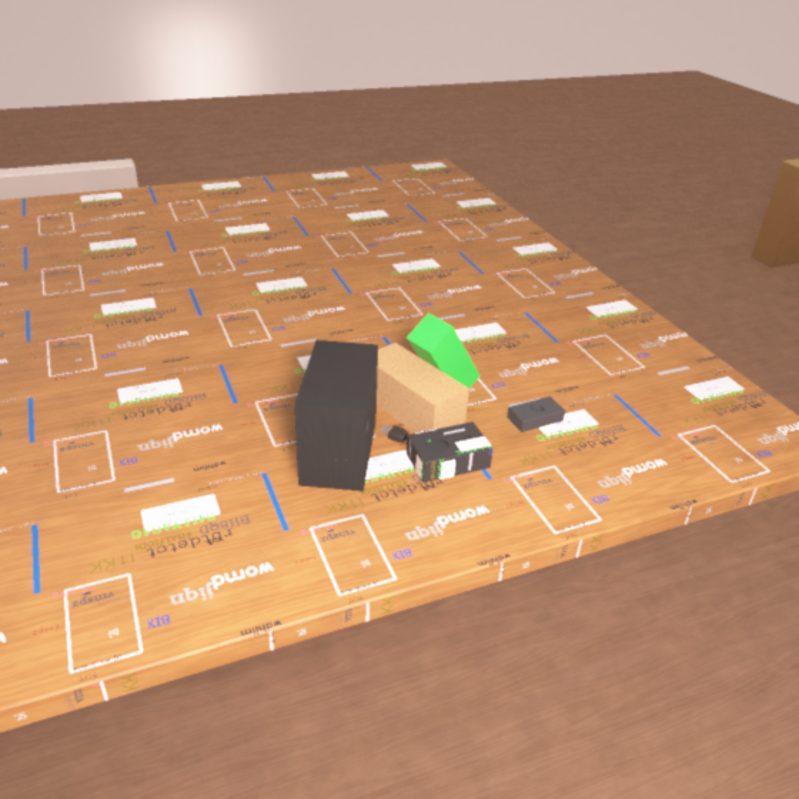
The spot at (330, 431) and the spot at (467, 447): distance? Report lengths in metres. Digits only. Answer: 0.163
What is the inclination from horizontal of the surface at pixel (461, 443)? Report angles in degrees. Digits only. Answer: 1
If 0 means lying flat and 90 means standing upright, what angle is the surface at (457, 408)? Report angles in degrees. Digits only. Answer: 90
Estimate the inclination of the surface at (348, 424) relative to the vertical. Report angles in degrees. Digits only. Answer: 0
